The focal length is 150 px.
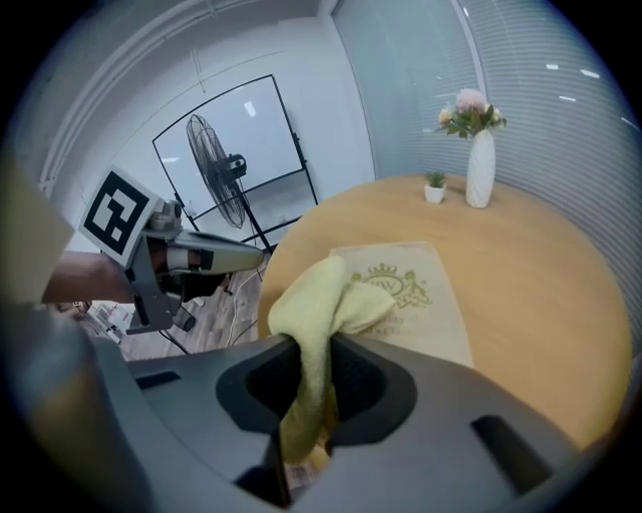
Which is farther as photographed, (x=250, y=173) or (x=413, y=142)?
(x=250, y=173)

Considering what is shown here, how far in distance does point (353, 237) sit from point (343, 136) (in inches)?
58.32

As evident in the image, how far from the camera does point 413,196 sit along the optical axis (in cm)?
42.3

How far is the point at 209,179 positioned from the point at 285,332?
3.722ft

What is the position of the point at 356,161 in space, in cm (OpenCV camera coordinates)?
(34.9, -100.5, 140.7)

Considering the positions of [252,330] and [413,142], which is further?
[252,330]

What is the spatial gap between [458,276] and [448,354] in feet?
0.49

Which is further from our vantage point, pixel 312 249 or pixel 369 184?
pixel 369 184

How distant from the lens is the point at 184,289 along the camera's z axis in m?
0.15

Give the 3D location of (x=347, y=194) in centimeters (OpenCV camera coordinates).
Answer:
(9.8, -25.4, 58.0)

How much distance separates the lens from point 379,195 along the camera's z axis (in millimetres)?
491

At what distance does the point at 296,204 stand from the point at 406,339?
162.4 centimetres

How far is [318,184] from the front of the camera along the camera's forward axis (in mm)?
1511

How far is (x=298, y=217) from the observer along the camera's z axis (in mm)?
1631

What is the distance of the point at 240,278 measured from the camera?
5.473 ft

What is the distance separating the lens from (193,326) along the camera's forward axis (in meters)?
1.24

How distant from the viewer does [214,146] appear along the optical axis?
694mm

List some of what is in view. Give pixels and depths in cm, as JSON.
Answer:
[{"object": "yellow cloth", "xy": [319, 296], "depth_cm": 10.8}]
